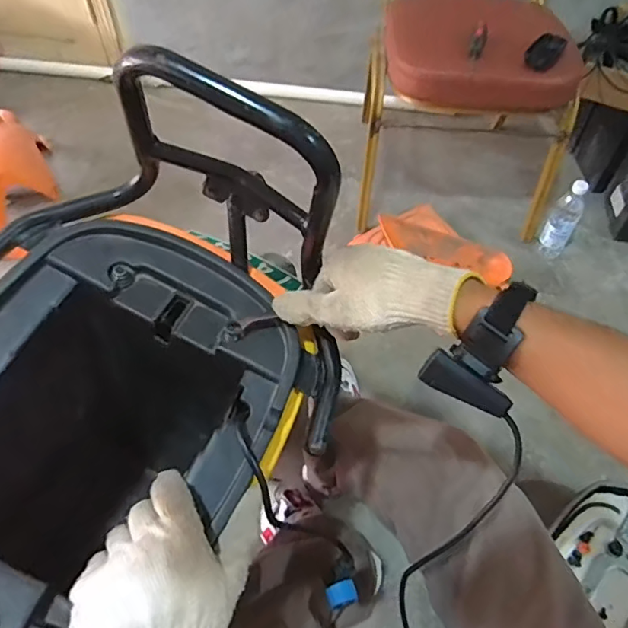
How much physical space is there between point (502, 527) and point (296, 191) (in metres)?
1.150

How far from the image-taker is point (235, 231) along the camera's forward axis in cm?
48.2

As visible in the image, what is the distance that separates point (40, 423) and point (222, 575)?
0.315 meters

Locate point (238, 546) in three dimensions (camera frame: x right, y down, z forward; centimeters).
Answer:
(-5.4, 16.9, 38.4)

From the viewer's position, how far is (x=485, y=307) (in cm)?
35.8

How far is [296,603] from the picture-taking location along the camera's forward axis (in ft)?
2.059

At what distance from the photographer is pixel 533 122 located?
151.3 centimetres

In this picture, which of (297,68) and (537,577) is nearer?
(537,577)

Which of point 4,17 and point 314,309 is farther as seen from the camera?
point 4,17

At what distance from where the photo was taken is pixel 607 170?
1447 mm

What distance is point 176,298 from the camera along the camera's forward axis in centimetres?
47.1

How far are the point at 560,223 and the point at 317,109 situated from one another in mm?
862

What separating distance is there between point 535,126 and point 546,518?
1.123 metres

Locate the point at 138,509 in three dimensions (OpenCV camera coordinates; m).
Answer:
(-0.128, 0.143, 0.391)

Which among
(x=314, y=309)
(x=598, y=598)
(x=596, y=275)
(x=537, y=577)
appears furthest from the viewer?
(x=596, y=275)

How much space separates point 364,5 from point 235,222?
127.7 centimetres

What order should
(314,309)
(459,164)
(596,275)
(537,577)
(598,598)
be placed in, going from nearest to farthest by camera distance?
(314,309)
(537,577)
(598,598)
(596,275)
(459,164)

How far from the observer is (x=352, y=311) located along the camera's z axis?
1.315 ft

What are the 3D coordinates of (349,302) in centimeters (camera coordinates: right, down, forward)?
(2.8, -0.9, 40.0)

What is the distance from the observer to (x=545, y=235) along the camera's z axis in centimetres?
128.2

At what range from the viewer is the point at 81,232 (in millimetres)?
465

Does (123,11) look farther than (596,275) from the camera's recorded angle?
Yes

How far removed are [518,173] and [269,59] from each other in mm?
871
